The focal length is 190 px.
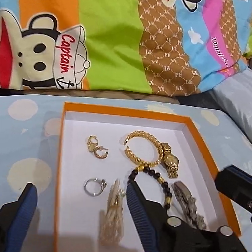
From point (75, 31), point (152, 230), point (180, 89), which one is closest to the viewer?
point (152, 230)

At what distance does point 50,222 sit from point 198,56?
1.755ft

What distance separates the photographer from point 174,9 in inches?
18.10

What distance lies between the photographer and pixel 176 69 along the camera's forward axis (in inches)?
16.83

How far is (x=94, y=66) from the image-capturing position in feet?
1.292

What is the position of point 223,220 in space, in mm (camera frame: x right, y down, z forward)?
(135, 115, 198)

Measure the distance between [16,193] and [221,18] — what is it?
817 mm

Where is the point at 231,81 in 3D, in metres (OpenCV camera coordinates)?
(0.351, -0.143, 0.533)

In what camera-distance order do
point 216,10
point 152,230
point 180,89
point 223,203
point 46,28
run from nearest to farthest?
1. point 152,230
2. point 223,203
3. point 46,28
4. point 180,89
5. point 216,10

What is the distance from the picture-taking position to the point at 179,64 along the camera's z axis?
0.434m

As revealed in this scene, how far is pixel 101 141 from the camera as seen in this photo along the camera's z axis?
0.251 m

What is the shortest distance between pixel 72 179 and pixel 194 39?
515mm

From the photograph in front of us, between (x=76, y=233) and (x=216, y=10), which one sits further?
(x=216, y=10)

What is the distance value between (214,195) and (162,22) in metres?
0.409

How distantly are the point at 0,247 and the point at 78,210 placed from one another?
0.127 metres

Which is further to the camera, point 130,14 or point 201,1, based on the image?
point 201,1

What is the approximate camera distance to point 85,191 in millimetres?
190

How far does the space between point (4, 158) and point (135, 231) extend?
0.557 ft

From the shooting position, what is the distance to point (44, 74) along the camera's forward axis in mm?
324

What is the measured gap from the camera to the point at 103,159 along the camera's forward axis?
22.9 cm

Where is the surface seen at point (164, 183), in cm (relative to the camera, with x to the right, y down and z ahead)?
(5.1, 7.0, 22.3)

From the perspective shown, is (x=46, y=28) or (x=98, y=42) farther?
(x=98, y=42)

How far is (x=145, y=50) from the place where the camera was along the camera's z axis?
435 millimetres
